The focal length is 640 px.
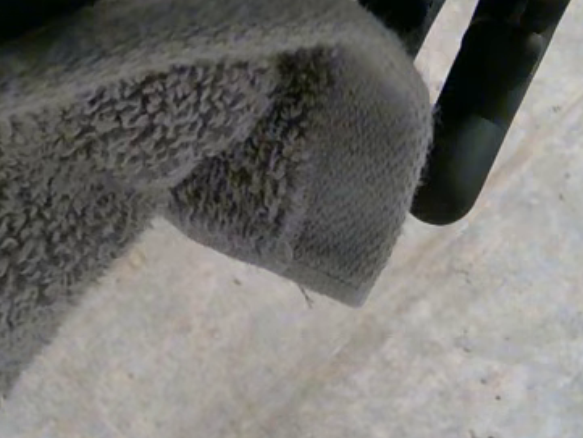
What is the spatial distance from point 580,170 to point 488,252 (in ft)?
0.49

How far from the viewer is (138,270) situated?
32.00 inches

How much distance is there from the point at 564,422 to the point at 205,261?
43.7 centimetres

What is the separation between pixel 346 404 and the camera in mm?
718

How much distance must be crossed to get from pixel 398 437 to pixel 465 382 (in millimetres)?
94

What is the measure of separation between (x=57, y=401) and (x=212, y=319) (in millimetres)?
217

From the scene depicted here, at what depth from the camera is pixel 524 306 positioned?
0.73m

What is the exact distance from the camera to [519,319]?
0.72 metres

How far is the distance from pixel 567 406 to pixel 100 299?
1.811 feet

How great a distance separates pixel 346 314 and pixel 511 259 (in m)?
0.20

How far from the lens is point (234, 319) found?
0.77 metres

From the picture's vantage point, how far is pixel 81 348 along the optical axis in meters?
0.79

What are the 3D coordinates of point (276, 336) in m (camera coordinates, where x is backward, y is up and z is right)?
(-0.756, -0.139, -0.018)

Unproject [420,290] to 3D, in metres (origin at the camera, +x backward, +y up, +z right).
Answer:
(-0.750, -0.082, 0.147)

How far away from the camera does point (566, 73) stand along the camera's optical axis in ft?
2.69

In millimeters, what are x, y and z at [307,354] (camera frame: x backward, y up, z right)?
(-744, -156, 17)

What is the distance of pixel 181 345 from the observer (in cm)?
76.9

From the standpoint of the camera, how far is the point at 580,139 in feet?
2.58
